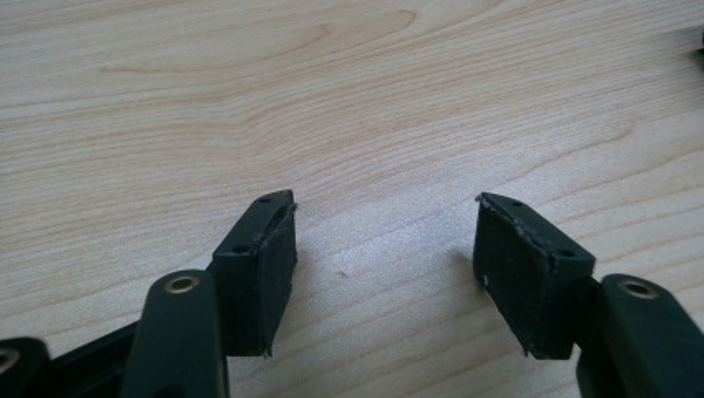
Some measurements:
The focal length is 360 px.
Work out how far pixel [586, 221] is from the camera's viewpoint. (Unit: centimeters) Maybe 11.5 cm.
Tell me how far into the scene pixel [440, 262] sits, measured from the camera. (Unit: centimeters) Roughly 10.8 cm.
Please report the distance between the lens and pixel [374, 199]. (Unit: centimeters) Pixel [374, 199] sits about 11.9 cm away.
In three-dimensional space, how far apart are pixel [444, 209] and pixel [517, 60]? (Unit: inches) 3.3 in
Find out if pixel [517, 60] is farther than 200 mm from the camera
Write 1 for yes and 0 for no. 0
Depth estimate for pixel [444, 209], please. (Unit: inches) About 4.6 in from the camera.
